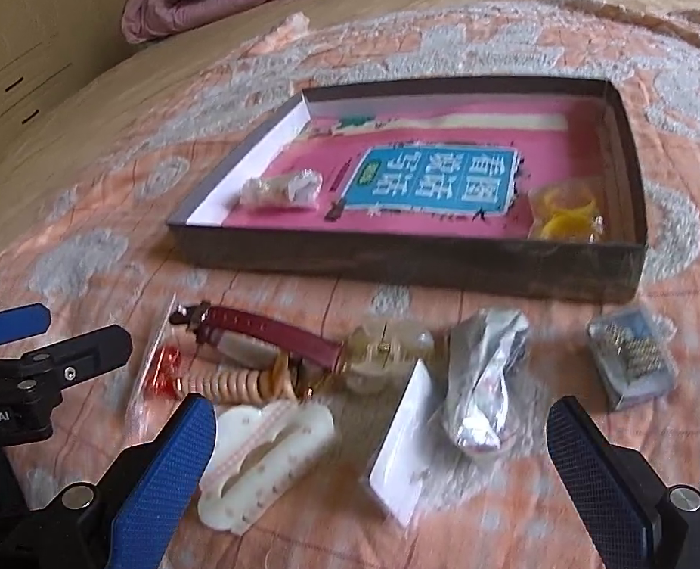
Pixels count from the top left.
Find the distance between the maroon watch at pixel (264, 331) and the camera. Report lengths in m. About 0.227 m from the camera.
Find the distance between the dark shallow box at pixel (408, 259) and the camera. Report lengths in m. About 0.248 m from the camera.
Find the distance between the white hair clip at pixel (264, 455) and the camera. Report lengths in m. About 0.192 m from the camera.
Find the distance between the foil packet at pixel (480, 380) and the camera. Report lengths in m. About 0.188 m from the camera.
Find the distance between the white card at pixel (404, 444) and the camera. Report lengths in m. About 0.174 m from the camera.
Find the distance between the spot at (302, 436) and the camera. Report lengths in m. About 0.194 m from the camera.
